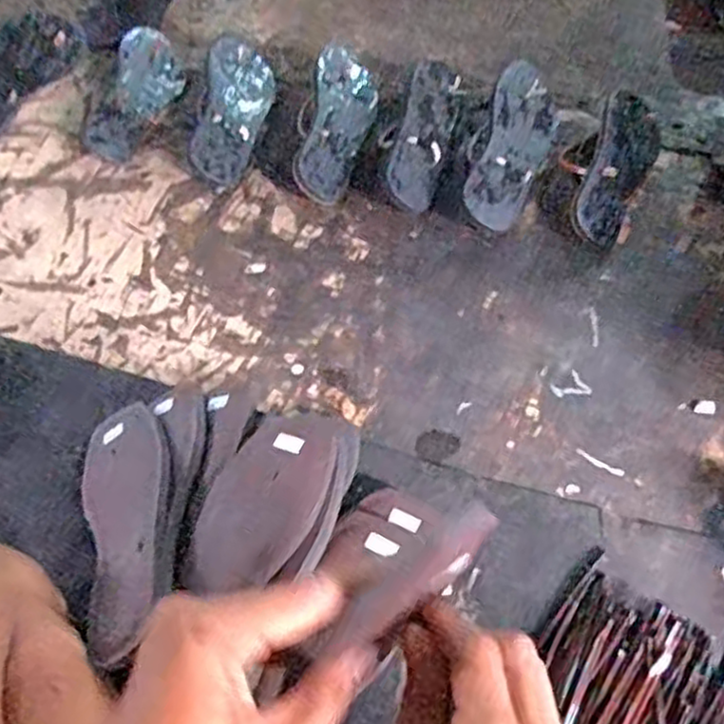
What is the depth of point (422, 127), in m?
0.847
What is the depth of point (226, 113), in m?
0.914
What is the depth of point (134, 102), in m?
0.945
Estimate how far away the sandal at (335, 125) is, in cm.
89.6
